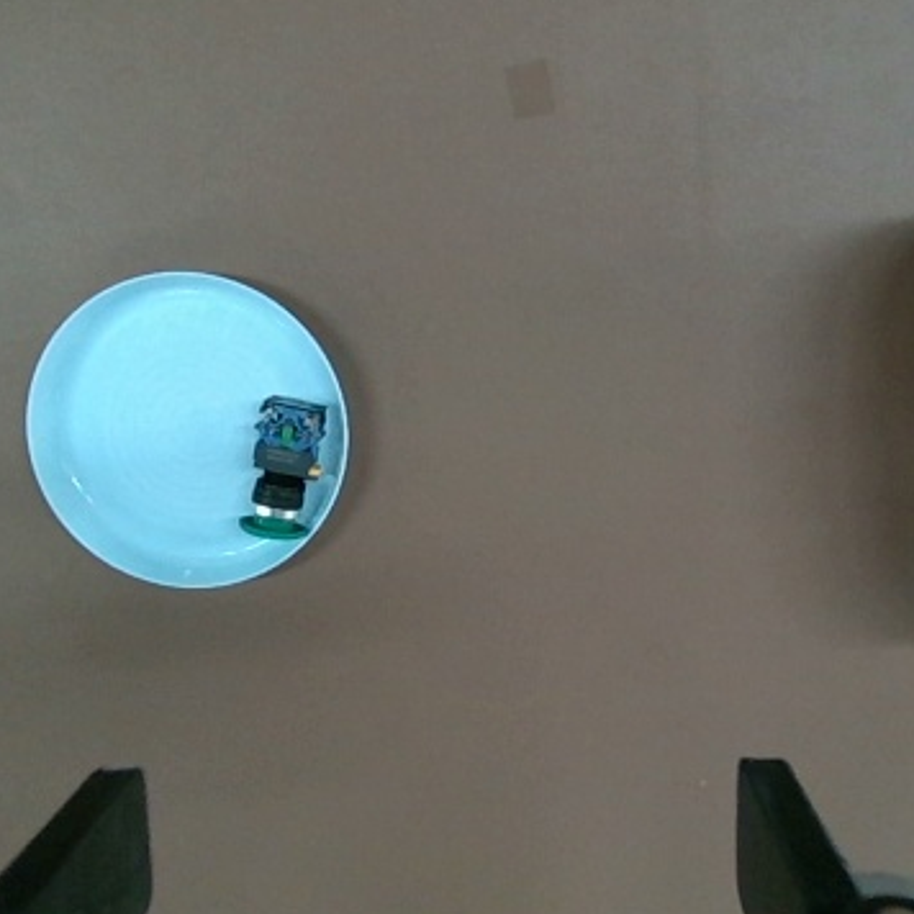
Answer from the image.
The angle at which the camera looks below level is 78°.
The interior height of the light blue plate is 1.7 cm.
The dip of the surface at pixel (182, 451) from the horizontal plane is 1°.
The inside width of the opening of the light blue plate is 17.4 cm.
